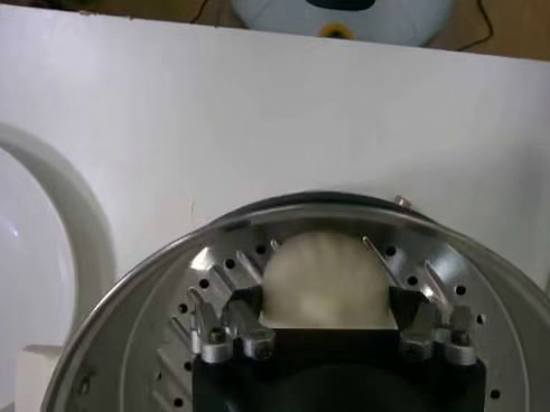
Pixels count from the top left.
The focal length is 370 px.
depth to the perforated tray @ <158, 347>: 261 mm
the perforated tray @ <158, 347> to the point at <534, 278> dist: 377 mm
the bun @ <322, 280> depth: 219 mm
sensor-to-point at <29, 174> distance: 388 mm
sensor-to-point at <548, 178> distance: 365 mm
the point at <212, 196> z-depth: 402 mm
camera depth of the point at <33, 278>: 415 mm
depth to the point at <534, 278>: 373 mm
